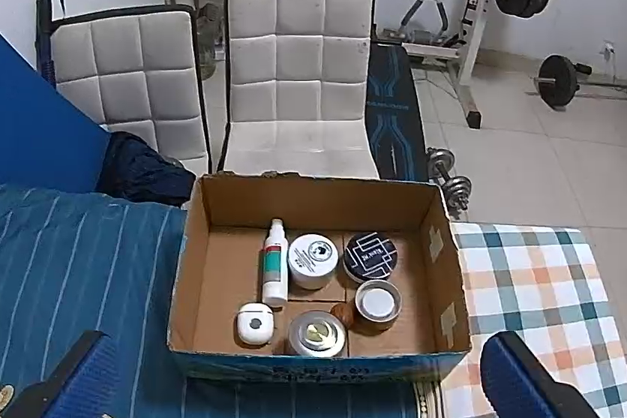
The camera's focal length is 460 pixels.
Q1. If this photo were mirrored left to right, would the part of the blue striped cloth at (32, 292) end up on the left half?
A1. No.

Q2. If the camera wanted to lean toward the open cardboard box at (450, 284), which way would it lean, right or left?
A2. Right.

